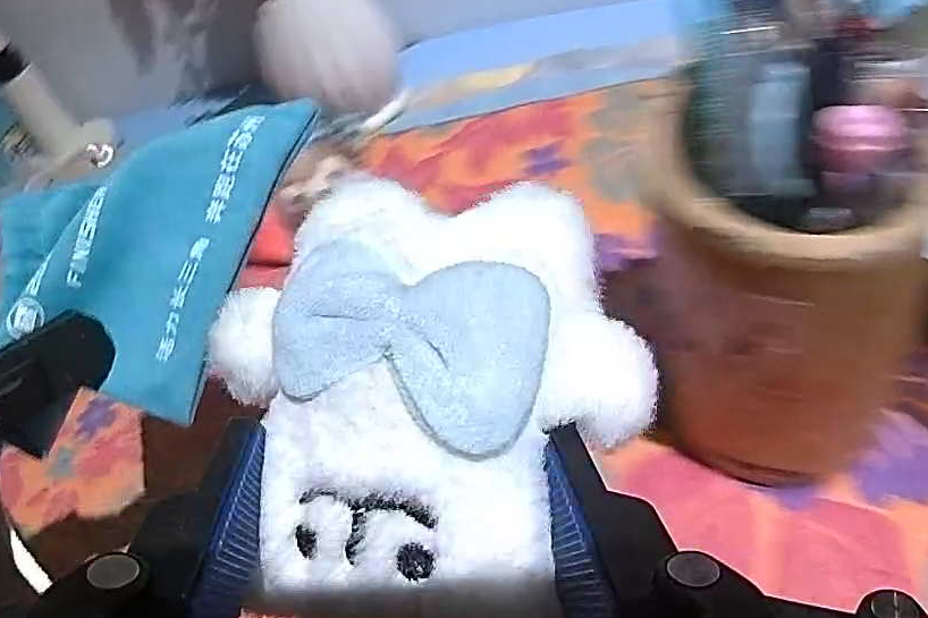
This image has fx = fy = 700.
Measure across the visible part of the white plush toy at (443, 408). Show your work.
Actual span: about 7.7 cm
Opposite edges: (209, 358), (611, 445)
Span in pixels = sqrt((611 - 209)^2 + (445 - 358)^2) = 411 px
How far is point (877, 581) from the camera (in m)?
0.173
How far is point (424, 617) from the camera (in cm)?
10.0
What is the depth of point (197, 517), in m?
0.089
